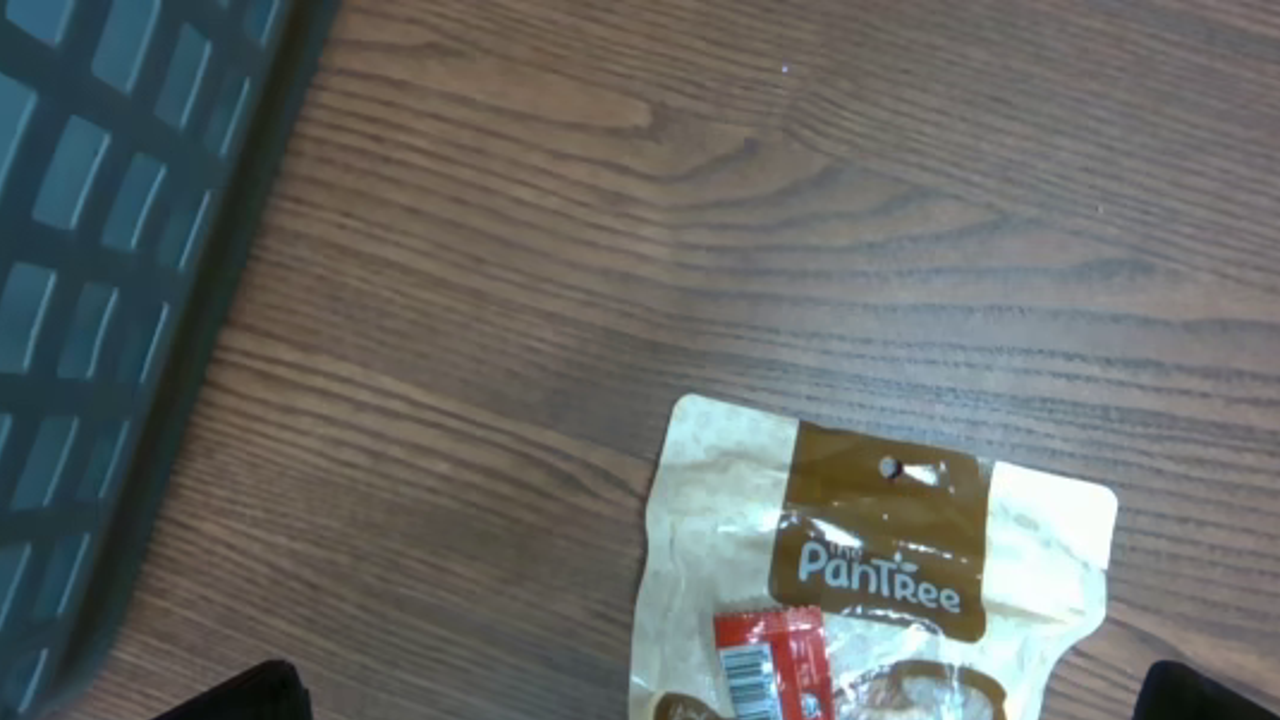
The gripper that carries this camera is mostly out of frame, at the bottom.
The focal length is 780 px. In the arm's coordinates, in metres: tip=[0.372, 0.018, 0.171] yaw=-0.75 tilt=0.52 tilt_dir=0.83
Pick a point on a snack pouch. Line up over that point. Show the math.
Snack pouch: at (941, 548)
Spot straight below the gripper: (708, 568)
Gap right in the image ≈ 0.077 m
Gap up in the image ≈ 0.006 m
Image right, in the arm's axes = (cos(yaw), sin(yaw)) = (cos(-0.75), sin(-0.75)) = (0.732, -0.682)
Image up, in the arm's axes = (-sin(yaw), cos(yaw)) = (0.682, 0.732)
Move = gap right × image right + gap up × image up = 0.077 × (0.732, -0.682) + 0.006 × (0.682, 0.732) = (0.060, -0.048) m
New position = tip + move = (0.372, 0.018) + (0.060, -0.048) = (0.432, -0.030) m
Distance to move = √(0.060² + (-0.048)²) = 0.077 m
Lined up before moving (within 0.02 m)? 0.077 ≥ 0.02, so no
